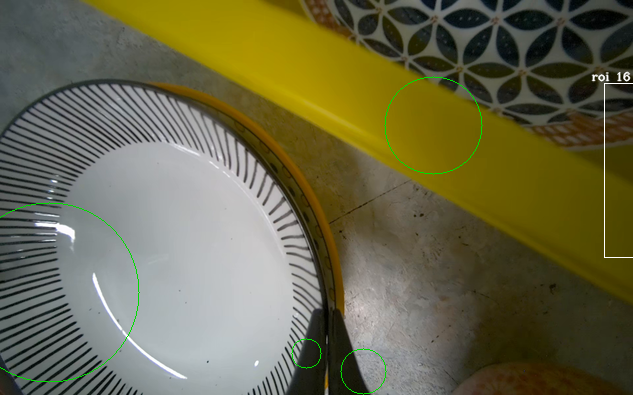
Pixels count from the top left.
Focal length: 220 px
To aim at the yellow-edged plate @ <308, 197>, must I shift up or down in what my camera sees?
That's a move up.
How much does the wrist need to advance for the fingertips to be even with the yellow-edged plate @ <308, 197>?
Around 2.6 centimeters to go.
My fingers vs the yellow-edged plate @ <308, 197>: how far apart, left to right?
About 0.6 centimeters left.
